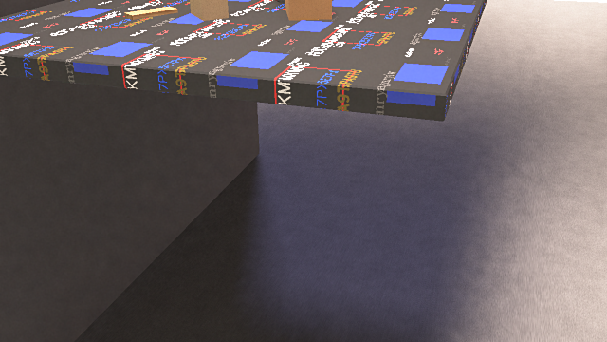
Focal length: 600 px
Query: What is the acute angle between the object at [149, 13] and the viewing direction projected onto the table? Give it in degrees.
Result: 50
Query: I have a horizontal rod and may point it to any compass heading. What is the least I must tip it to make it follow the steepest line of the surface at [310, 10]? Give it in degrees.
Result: 90
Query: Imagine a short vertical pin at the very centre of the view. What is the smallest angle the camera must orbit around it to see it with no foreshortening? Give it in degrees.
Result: 26
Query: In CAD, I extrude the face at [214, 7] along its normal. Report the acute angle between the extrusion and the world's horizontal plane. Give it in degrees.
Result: 0
